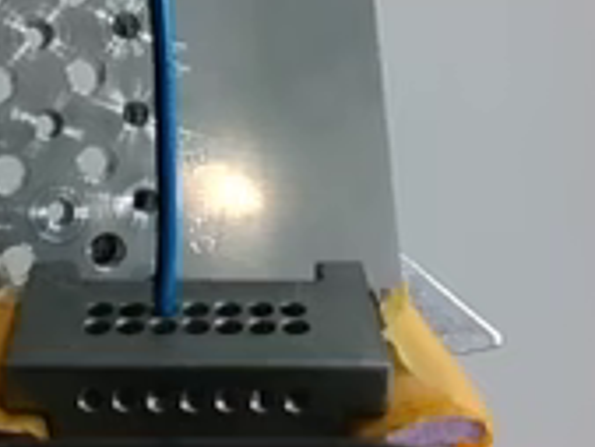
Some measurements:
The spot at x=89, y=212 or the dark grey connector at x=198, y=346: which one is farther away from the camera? spot at x=89, y=212
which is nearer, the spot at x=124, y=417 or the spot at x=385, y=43 spot at x=124, y=417
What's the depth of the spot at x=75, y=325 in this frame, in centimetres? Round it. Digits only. 11
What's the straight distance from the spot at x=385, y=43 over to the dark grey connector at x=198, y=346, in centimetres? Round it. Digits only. 18
